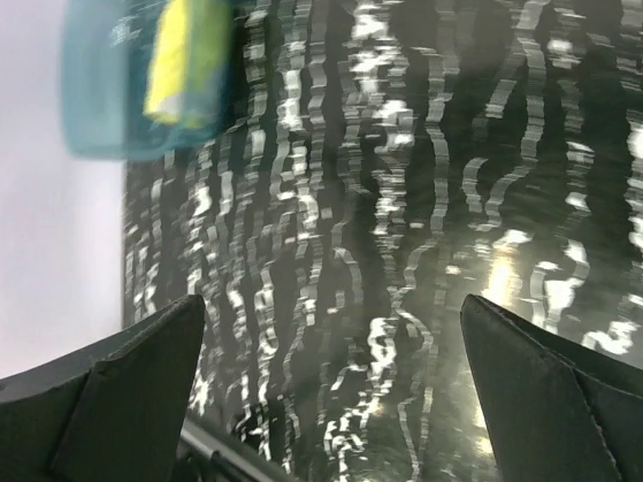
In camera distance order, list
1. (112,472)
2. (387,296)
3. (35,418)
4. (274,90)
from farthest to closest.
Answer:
1. (274,90)
2. (387,296)
3. (112,472)
4. (35,418)

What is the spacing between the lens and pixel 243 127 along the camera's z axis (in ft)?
1.736

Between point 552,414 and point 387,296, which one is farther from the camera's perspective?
point 387,296

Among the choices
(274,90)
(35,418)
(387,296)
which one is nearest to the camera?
(35,418)

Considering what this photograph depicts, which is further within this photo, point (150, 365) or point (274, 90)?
point (274, 90)

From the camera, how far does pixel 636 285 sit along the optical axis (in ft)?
0.876

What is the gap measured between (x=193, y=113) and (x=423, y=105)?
10.40 inches

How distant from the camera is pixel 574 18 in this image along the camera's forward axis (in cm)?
28.8

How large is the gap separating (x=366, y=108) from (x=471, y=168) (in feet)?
0.388

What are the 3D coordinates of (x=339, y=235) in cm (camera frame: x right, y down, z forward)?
(1.8, -0.5, 43.1)

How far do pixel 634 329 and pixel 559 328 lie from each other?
0.044m

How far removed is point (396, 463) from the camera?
394 mm

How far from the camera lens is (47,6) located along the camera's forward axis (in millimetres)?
682

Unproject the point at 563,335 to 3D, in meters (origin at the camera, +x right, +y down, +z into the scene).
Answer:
(0.164, 0.064, 0.297)

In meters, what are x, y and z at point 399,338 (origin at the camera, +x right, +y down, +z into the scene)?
(0.068, 0.085, 0.388)

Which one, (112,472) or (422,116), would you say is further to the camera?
(422,116)

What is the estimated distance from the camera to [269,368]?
0.511 metres

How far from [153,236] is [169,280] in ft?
0.253

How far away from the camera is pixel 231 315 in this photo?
0.557 metres

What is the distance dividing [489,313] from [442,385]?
0.263 meters

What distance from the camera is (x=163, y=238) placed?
0.664 meters

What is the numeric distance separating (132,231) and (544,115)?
632mm

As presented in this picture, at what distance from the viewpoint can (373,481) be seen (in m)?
0.412
